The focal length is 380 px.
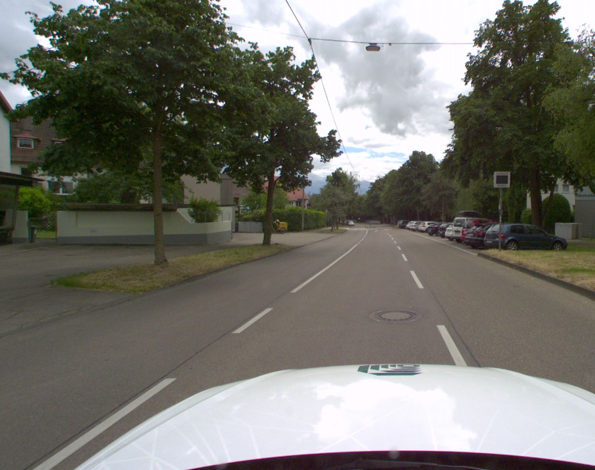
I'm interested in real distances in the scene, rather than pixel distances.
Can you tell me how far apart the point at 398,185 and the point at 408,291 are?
68.5 meters

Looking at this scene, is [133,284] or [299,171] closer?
[133,284]

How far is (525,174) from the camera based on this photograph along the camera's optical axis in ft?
73.8

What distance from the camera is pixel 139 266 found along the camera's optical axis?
12210 mm

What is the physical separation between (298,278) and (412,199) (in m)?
61.0

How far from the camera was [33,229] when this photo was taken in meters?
23.4

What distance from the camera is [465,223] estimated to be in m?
22.5

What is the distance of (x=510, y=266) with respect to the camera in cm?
1081

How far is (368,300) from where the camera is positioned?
7.15 metres

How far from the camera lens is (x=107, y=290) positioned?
947cm

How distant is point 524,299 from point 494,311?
124 cm

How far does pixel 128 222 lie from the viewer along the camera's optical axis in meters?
22.4

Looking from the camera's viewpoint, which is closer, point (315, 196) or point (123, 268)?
point (123, 268)

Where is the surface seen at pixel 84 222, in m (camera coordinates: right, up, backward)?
(-10.23, 0.68, -21.94)

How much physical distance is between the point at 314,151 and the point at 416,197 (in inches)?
1957

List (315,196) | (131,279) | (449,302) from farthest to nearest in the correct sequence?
(315,196) > (131,279) > (449,302)

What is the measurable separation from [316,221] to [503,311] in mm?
56733

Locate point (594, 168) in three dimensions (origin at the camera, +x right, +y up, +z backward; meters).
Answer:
(9.85, 2.17, -10.75)

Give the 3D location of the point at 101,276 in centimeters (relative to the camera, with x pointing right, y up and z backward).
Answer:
(-445, -96, -1039)

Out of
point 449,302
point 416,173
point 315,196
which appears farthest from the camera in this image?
point 416,173

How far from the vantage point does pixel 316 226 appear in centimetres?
6317

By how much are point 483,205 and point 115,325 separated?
57.9 metres

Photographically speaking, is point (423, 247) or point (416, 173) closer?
point (423, 247)
